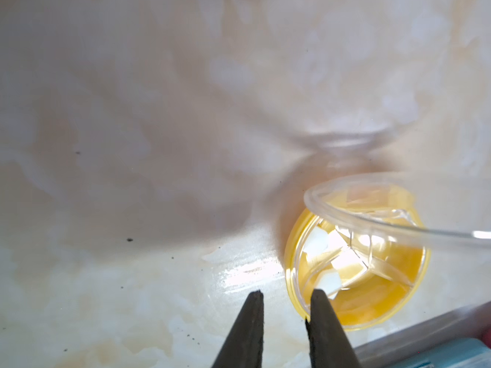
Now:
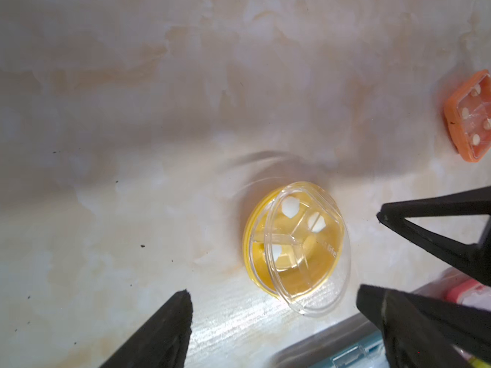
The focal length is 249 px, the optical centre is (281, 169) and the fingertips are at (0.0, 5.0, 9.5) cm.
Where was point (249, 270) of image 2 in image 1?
[290, 284]
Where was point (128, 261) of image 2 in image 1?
[114, 259]
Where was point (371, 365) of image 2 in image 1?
out of view
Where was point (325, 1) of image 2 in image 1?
out of view
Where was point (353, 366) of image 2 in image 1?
out of view
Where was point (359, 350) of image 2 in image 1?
out of view
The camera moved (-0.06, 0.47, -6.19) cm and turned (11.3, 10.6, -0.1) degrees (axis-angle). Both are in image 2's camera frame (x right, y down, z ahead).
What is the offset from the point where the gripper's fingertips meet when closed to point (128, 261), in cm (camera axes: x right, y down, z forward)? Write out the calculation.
Match in image 1: (114, 259)
Lens distortion: small
With the camera's turn undone = (114, 259) rotated by (-11.3, -10.6, 0.1) degrees = (11, 342)
Disparity in x = 11 - 128 = -117 px
Pixels from centre = 11 - 281 = -270 px
Depth = (focal length · move right - pixels from centre · move ahead) / disparity = (249 · (-0.06) - (-270) · (-6.19)) / (-117) = (-14.94 - 1671.3) / (-117) = -1686.24 / (-117) = 14.4 cm
Right of the camera ≈ -8.9 cm
Down from the camera ≈ 5.0 cm
Offset = (right, down, depth) - fingertips = (-8.9, 5.0, 14.4) - (0.0, 5.0, 9.5) = (-8.9, 0.0, 4.9) cm
Between the fingers? no
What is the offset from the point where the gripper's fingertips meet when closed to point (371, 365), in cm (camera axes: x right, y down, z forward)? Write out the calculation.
Match in image 1: out of view, so can't triangulate
Estimated depth ≈ 19.6 cm
Right of the camera ≈ 7.1 cm
Down from the camera ≈ 14.5 cm
Offset = (right, down, depth) - fingertips = (7.1, 14.5, 19.6) - (0.0, 5.0, 9.5) = (7.1, 9.5, 10.1) cm
Between the fingers? no
